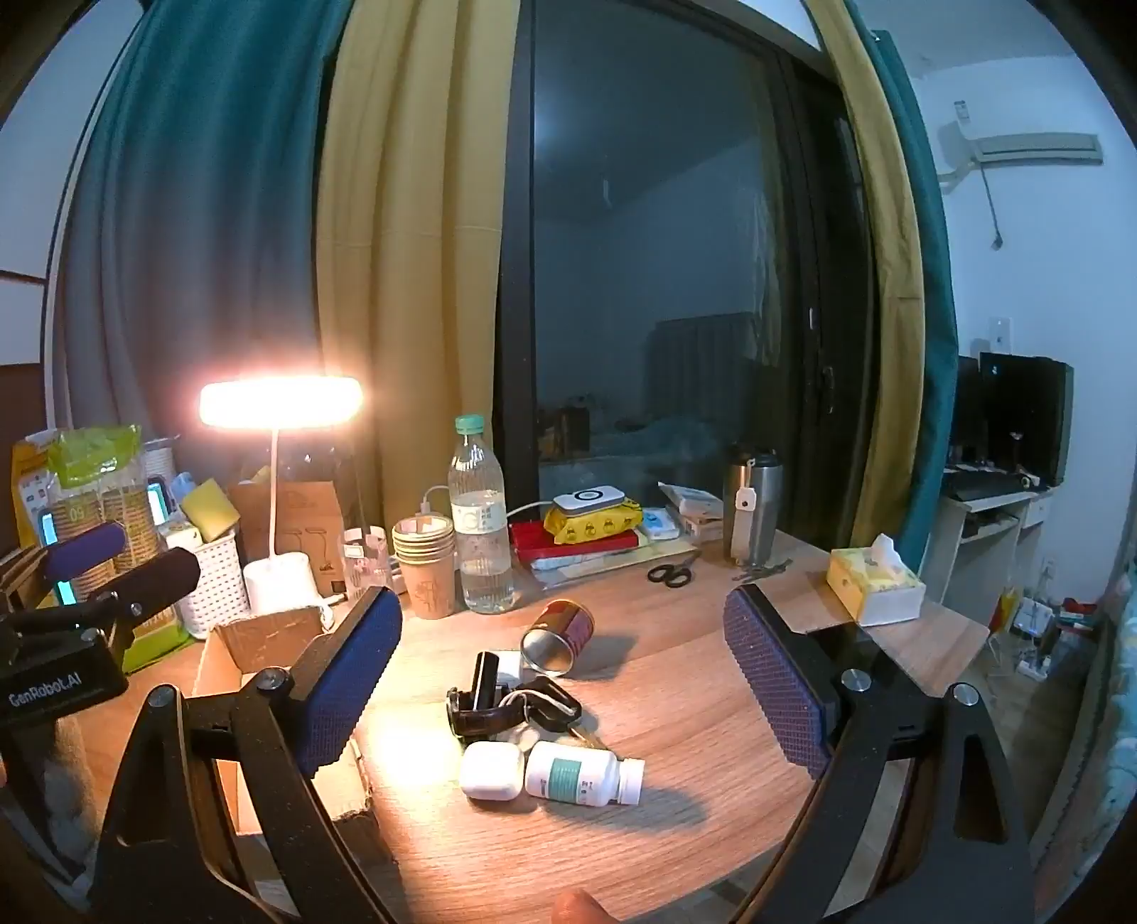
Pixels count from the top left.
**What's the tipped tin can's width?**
About 51mm

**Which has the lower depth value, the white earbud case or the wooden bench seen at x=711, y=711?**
The white earbud case

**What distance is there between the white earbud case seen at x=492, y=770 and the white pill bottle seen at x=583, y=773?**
About 67mm

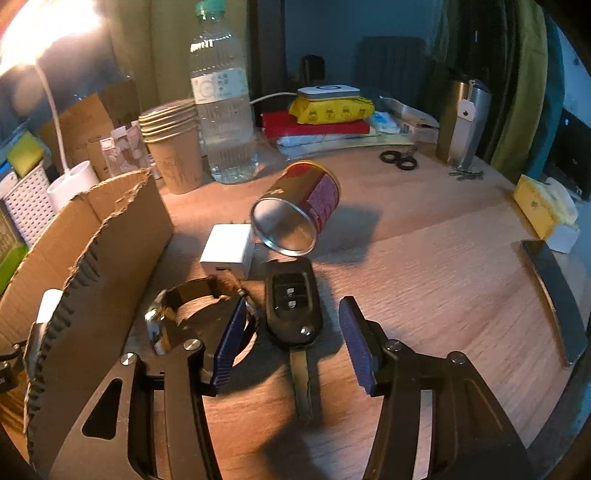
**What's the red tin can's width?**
About 48mm

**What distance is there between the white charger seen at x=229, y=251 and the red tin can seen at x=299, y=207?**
About 60mm

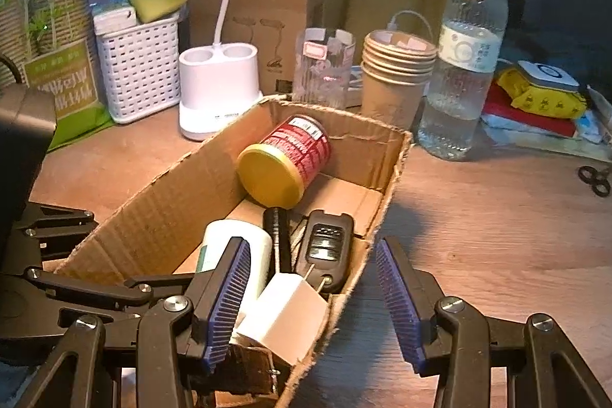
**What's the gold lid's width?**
About 55mm

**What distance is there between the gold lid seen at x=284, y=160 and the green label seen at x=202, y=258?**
About 88mm

